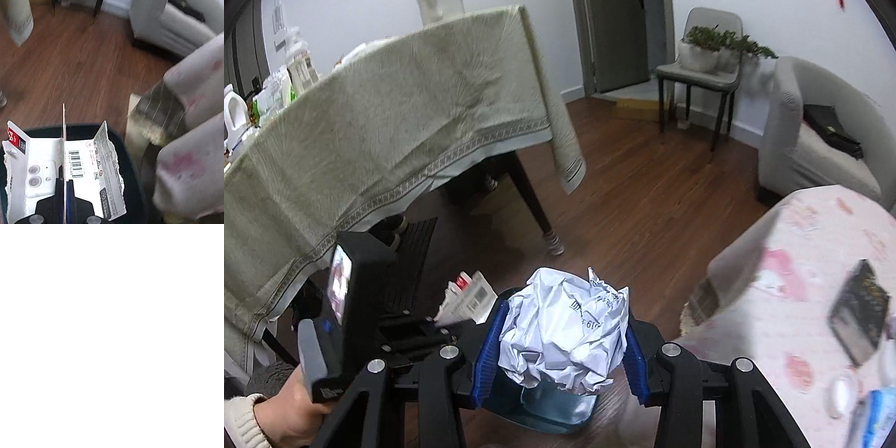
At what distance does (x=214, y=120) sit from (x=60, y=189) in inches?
8.71

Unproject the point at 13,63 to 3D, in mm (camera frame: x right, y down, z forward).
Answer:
(-447, -245, 743)

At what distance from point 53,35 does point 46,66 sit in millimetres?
317

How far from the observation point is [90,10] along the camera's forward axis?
4.634 ft

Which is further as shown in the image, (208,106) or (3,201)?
(208,106)

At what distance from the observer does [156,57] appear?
3.922 feet

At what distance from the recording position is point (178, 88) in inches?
14.42

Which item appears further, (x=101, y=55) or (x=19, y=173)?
(x=101, y=55)

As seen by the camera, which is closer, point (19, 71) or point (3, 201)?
point (3, 201)

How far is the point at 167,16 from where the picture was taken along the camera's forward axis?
0.926 m

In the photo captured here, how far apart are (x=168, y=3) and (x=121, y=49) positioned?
1.827 ft

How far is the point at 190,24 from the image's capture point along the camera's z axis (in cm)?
94.7

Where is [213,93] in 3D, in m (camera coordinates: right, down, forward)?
(0.179, -0.038, 0.280)

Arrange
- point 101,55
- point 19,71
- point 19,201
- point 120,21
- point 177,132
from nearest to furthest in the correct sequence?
point 19,201, point 177,132, point 19,71, point 101,55, point 120,21

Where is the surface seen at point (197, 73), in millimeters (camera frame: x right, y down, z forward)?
(172, -79, 321)

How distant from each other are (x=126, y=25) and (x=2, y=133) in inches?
51.65

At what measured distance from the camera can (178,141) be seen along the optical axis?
27.2 centimetres

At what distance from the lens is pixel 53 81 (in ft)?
2.442

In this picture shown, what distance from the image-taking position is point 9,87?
0.653 meters

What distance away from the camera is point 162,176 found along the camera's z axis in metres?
0.283

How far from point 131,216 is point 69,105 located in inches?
20.02

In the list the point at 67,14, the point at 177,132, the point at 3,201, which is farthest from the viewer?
the point at 67,14

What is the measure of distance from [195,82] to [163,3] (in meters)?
0.793
